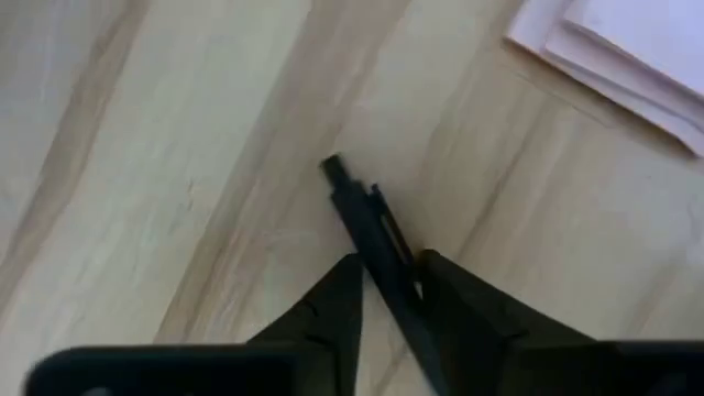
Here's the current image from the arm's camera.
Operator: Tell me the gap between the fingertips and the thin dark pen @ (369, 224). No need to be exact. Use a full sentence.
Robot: The distance separating the thin dark pen @ (369, 224) from the fingertips is 37 millimetres.
